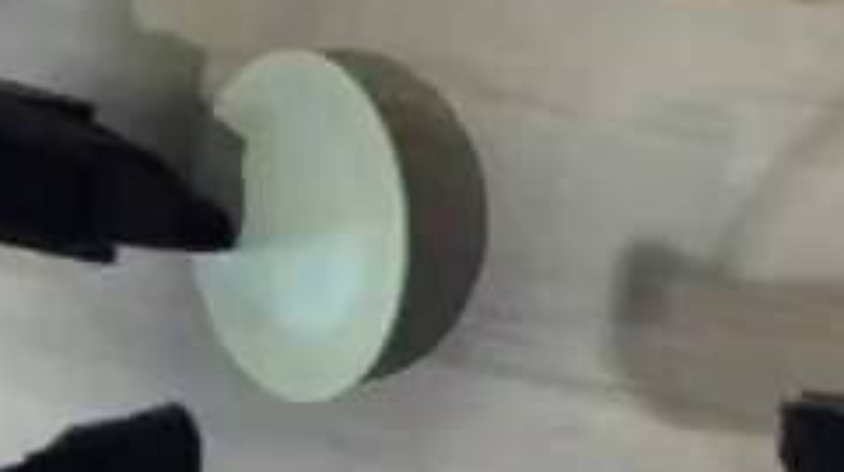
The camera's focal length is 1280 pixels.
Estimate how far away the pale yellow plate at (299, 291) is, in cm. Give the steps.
Real span ~ 11.1 cm
Opposite edges: (302, 54), (302, 400)
Span in the image = 400 - 54 = 346 px
Distance from the camera = focal length * real span / span in the image = 1280 * 11.1 / 346 = 41.1 cm
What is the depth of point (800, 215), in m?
0.40
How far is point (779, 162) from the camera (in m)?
0.40
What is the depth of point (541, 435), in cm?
43.1
